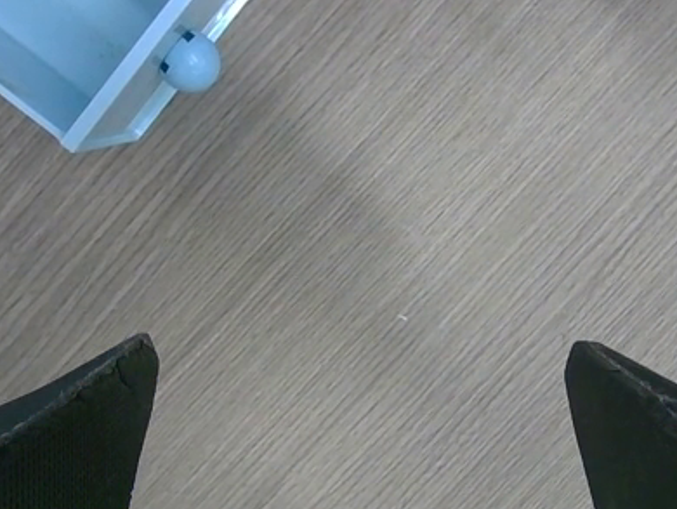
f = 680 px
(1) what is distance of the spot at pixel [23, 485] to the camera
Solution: 9.3 cm
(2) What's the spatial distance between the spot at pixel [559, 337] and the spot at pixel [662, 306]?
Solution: 4.9 cm
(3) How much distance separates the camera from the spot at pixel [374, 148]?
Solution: 26.6 cm
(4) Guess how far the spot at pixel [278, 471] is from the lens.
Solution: 28.2 cm
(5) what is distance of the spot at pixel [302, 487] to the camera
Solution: 28.4 cm
